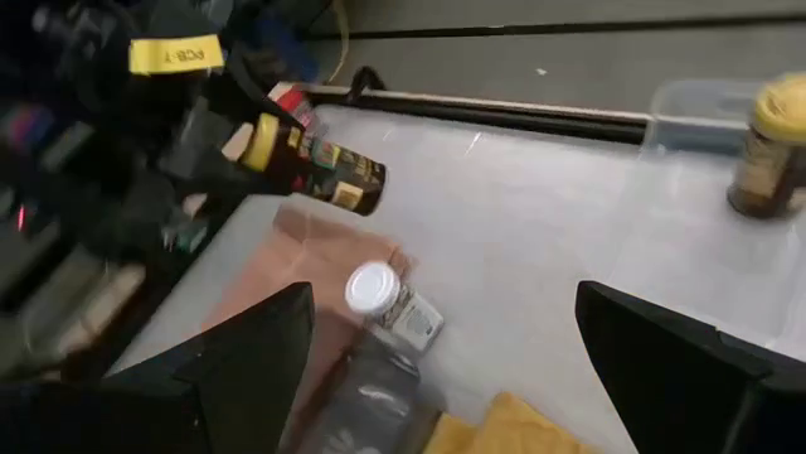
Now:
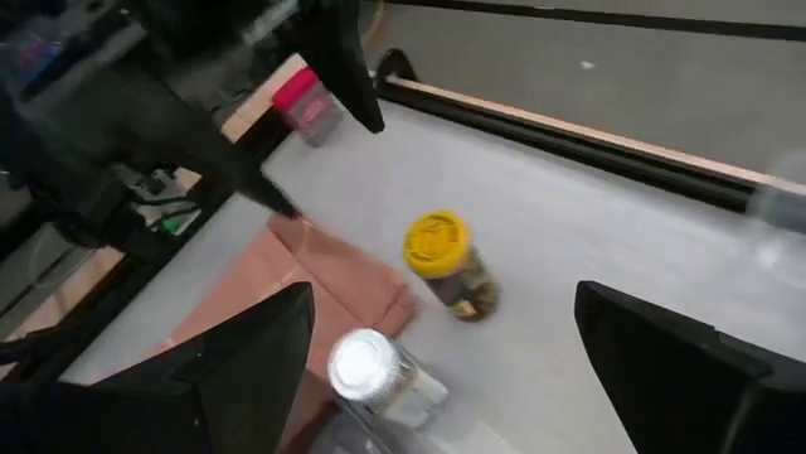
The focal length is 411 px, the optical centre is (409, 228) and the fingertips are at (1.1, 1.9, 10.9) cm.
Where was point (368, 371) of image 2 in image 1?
[377, 289]
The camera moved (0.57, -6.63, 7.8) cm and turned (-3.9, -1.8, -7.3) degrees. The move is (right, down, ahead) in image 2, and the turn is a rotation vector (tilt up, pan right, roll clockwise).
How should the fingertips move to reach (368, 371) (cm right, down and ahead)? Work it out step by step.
Match in image 1: (377, 289)
Lens distortion: small
With the camera's turn undone = (377, 289) rotated by (3.9, 1.8, 7.3) degrees = (384, 257)
Parallax in y = 257 - 371 = -114 px
Pixels from centre = 257 - 228 = 29 px
Depth = (focal length · move down - pixels from centre · move ahead) / parallax = (411 · (-6.63) - 29 · 7.8) / (-114) = (-2724.93 - 226.2) / (-114) = -2951.13 / (-114) = 25.9 cm
Right of the camera = (x - centre x) · depth / focal length = (368 - 409) · 25.9 / 411 = -2.6 cm
Down from the camera = (y - centre y) · depth / focal length = (371 - 228) · 25.9 / 411 = 9.0 cm
From the fingertips = (right, down, depth) - fingertips = (-2.6, 9.0, 25.9) - (1.1, 1.9, 10.9) = (-3.7, 7.1, 15.0) cm
Between the fingers? no
